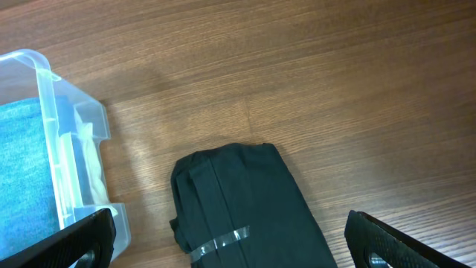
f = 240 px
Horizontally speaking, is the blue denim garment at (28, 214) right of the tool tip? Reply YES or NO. NO
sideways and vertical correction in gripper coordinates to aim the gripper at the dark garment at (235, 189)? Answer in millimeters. left: 2 millimeters, then down: 125 millimeters
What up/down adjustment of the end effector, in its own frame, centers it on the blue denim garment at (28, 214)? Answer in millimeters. down: 125 millimeters
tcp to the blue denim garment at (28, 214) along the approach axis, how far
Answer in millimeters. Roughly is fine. about 134 millimeters
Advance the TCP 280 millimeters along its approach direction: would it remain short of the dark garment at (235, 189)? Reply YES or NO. NO
